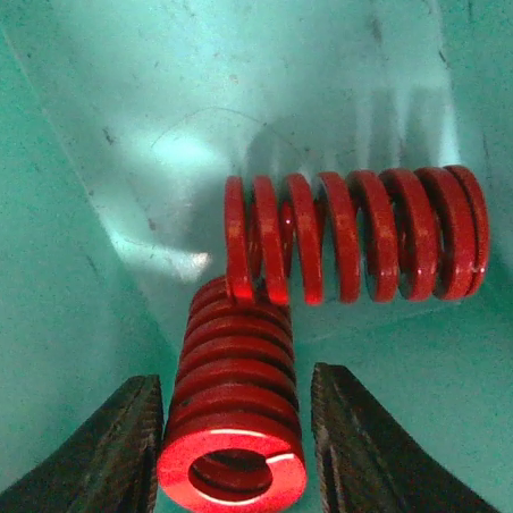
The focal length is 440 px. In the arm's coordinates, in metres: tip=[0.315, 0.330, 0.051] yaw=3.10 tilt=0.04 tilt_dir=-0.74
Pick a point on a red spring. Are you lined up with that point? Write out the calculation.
Red spring: at (230, 444)
Going straight down, the gripper lands at: (230, 390)
Gap right in the picture ≈ 0.001 m
Gap up in the picture ≈ 0.001 m
Picture right, in the arm's axes = (cos(yaw), sin(yaw)) = (cos(3.10), sin(3.10)) = (-0.999, 0.042)
Picture up, in the arm's axes = (-sin(yaw), cos(yaw)) = (-0.042, -0.999)
Move = gap right × picture right + gap up × picture up = 0.001 × (-0.999, 0.042) + 0.001 × (-0.042, -0.999) = (-0.001, -0.001) m
Target = tip + move = (0.315, 0.330) + (-0.001, -0.001) = (0.314, 0.329) m
Distance to move = √((-0.001)² + (-0.001)²) = 0.001 m
Lined up (within 0.02 m)? 0.001 < 0.02, so yes
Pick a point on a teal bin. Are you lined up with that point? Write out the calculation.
Teal bin: at (64, 116)
Going straight down, the gripper lands at: (230, 390)
Gap right in the picture ≈ -0.040 m
Gap up in the picture ≈ 0.053 m
Picture right, in the arm's axes = (cos(yaw), sin(yaw)) = (cos(3.10), sin(3.10)) = (-0.999, 0.042)
Picture up, in the arm's axes = (-sin(yaw), cos(yaw)) = (-0.042, -0.999)
Move = gap right × picture right + gap up × picture up = -0.040 × (-0.999, 0.042) + 0.053 × (-0.042, -0.999) = (0.038, -0.055) m
Target = tip + move = (0.315, 0.330) + (0.038, -0.055) = (0.353, 0.275) m
Distance to move = √(0.038² + (-0.055)²) = 0.067 m
Lined up (within 0.02 m)? 0.067 ≥ 0.02, so no
